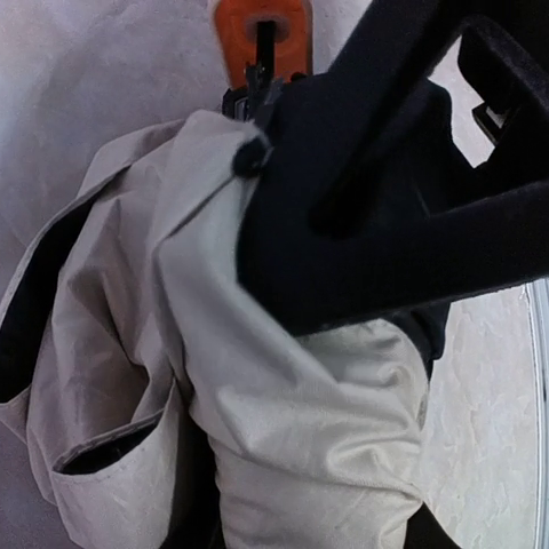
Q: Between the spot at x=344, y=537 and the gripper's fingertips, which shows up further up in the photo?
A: the gripper's fingertips
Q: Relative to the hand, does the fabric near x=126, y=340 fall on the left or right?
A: left
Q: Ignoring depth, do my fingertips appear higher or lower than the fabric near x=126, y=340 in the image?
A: lower
